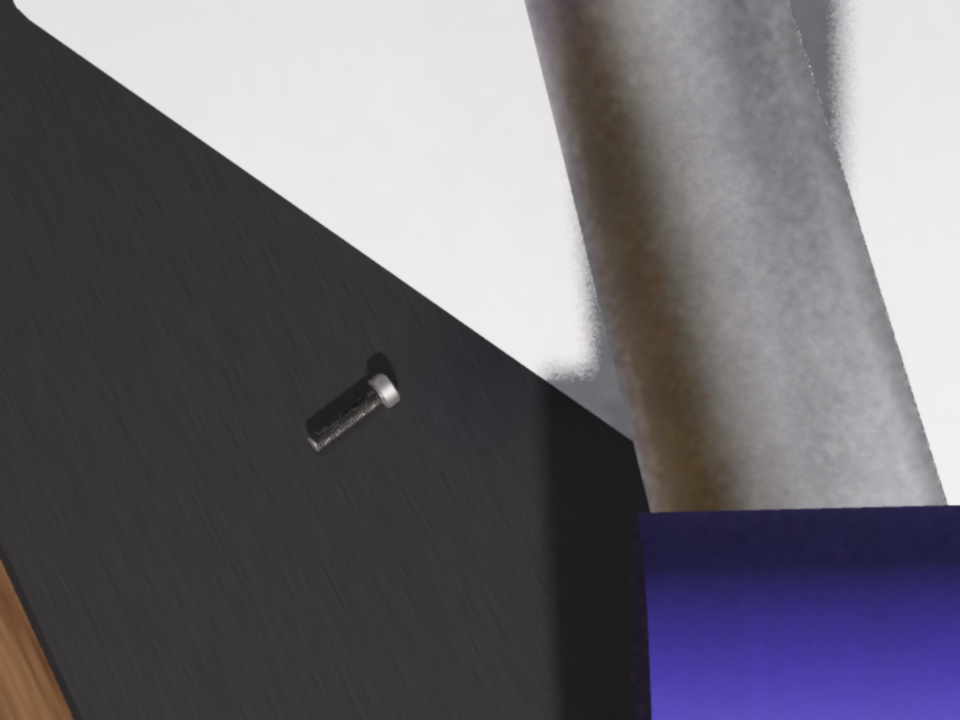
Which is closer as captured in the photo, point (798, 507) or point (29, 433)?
point (798, 507)

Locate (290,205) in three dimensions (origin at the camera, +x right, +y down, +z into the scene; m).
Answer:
(-0.053, -0.043, 1.144)

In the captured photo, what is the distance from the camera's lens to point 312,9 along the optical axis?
3.810ft

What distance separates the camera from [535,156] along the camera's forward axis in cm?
114.9

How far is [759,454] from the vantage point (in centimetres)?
79.1

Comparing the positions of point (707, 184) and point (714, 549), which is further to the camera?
point (707, 184)

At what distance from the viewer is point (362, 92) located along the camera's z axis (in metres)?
1.15

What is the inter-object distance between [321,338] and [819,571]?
1.291 feet

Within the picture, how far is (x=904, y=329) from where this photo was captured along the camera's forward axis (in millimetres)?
1134

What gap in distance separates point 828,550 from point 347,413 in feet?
1.23

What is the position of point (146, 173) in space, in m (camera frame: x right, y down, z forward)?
(-0.094, -0.053, 1.147)

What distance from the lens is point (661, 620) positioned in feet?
2.46

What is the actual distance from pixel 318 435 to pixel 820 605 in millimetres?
382

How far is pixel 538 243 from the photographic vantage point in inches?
44.92

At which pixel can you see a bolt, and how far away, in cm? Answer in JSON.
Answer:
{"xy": [357, 410], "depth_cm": 112.0}

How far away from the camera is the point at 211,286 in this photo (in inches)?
44.76

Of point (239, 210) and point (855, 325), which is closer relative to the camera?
point (855, 325)

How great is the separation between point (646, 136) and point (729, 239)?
0.127 feet
